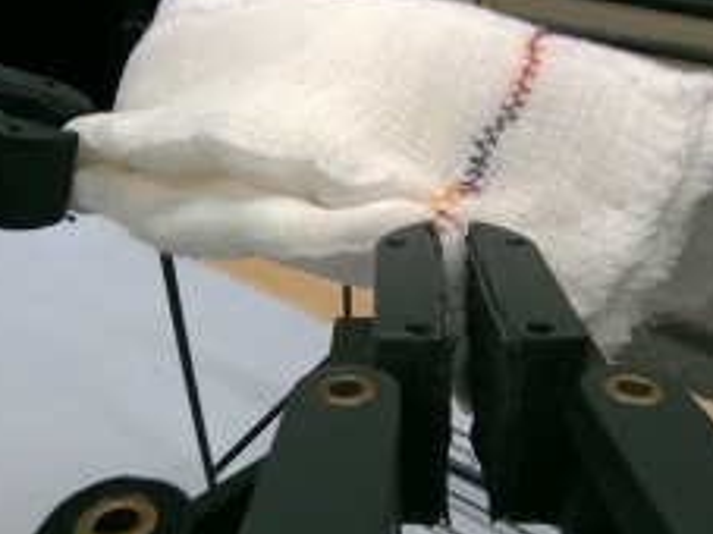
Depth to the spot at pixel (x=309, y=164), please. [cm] About 11.9 cm from the camera.
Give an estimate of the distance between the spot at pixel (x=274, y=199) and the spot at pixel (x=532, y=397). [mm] approx 73 mm
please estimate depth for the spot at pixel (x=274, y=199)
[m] That's 0.132 m.
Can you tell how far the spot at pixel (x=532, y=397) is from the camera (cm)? It's about 7.4 cm away.
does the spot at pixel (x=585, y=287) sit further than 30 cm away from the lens no
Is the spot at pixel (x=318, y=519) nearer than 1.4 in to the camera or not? no
